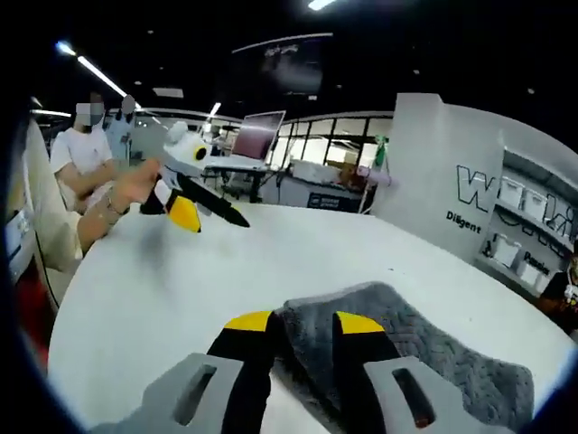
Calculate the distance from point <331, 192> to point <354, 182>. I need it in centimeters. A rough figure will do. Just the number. 51
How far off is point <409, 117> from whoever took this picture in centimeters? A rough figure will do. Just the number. 213
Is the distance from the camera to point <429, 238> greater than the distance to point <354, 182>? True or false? False.
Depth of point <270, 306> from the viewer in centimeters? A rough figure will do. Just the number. 22
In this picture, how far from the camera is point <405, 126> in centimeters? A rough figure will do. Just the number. 220
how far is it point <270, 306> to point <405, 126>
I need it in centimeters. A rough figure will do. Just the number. 298
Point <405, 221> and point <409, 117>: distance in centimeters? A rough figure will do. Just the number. 153
